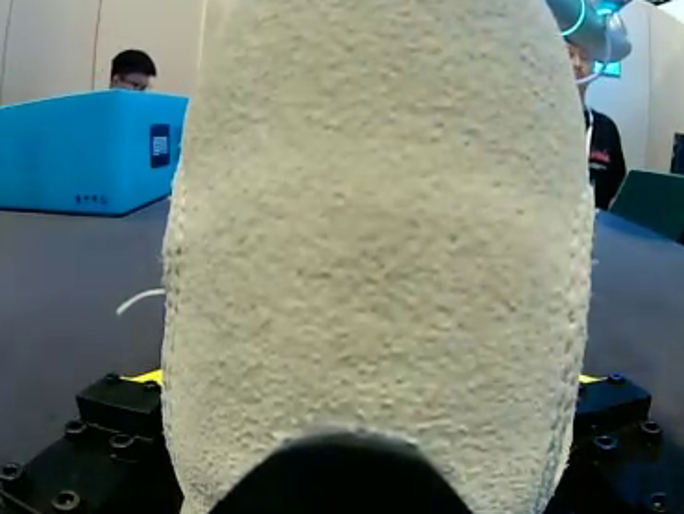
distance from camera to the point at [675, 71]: 171.8 cm
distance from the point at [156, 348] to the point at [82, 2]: 256.2 cm
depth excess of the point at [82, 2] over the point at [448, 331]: 154.3 cm
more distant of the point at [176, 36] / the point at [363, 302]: The point at [176, 36]
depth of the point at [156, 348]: 16.8 cm
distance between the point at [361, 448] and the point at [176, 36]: 294.6 cm
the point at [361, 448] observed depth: 4.1 cm
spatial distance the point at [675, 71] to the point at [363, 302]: 308.7 cm
